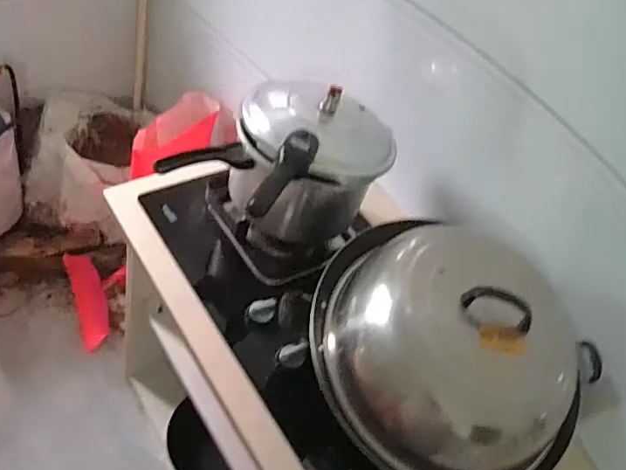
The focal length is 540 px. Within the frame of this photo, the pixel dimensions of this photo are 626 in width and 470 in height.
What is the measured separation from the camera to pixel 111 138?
168.7cm

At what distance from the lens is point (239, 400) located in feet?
2.571

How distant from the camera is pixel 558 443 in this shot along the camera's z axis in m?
0.681

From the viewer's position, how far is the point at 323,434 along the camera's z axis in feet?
2.530

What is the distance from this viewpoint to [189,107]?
149.5cm

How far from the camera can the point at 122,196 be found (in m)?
0.956

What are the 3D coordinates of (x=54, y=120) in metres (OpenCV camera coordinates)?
(-0.835, -0.388, 1.600)

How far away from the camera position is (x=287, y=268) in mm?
964

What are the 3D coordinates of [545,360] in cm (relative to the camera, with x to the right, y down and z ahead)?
(32.6, 16.1, 67.3)

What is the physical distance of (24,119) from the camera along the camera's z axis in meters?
1.758

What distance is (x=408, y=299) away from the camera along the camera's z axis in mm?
663

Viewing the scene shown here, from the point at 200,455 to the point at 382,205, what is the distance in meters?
0.786

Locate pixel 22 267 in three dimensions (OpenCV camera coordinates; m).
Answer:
(-0.983, 0.111, 1.645)
